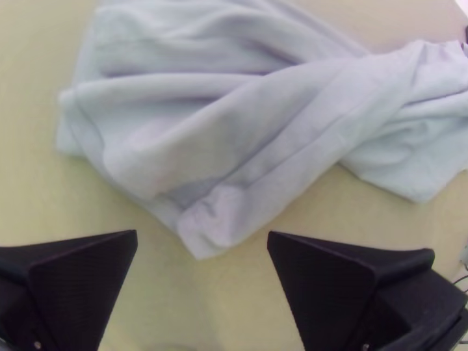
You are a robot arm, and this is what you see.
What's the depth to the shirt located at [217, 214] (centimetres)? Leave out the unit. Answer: 12.5
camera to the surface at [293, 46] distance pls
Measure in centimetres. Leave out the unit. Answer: 13.6
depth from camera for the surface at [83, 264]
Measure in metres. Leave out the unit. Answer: 0.056
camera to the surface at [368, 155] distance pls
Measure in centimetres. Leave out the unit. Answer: 16.0
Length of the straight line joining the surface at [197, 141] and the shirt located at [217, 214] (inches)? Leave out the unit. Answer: 1.7
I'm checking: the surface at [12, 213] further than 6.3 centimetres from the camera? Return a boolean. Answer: True
